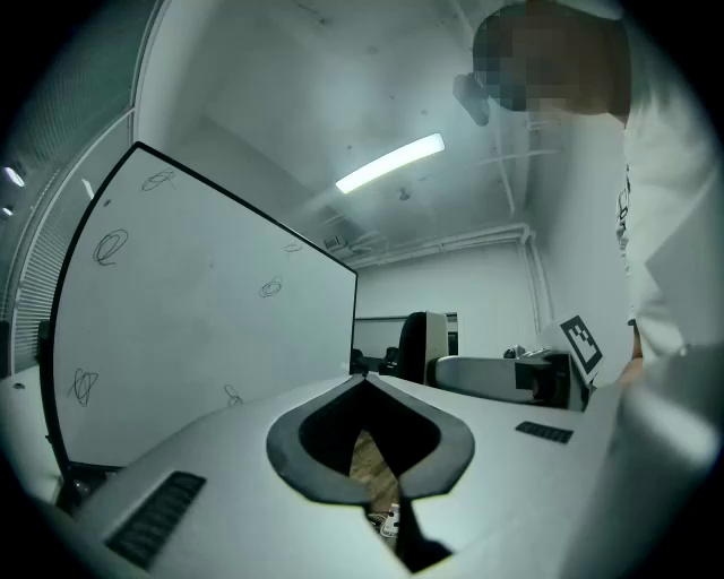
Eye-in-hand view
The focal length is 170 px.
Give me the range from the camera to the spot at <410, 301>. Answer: 2.91m.
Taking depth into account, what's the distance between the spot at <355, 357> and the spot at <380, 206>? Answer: 2.29m.
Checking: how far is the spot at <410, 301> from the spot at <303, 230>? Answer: 2.20m.
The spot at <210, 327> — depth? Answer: 0.40m.
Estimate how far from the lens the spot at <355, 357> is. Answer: 2.17m.
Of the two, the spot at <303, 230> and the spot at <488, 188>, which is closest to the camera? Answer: The spot at <488, 188>.
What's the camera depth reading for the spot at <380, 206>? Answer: 2.53m.
